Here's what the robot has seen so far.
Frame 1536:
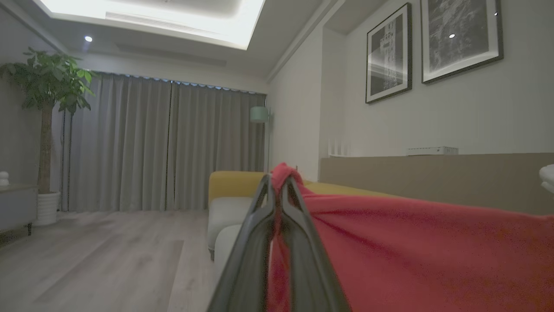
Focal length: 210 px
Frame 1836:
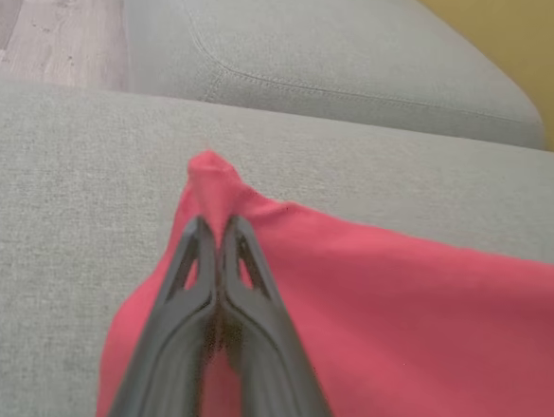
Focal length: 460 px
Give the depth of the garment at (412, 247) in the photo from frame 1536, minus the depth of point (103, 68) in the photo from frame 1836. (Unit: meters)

-0.94

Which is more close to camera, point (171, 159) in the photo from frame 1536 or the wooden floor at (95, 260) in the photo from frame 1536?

wooden floor at (95, 260) in the photo from frame 1536

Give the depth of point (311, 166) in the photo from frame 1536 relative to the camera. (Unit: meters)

2.13

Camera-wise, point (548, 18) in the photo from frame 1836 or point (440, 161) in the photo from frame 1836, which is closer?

point (440, 161) in the photo from frame 1836

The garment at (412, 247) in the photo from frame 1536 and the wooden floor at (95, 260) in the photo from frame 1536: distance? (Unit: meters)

2.20

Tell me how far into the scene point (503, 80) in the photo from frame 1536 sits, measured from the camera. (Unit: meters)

0.92

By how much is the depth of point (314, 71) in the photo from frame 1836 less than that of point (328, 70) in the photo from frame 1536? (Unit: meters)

1.45

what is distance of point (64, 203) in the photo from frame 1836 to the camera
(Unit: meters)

0.22

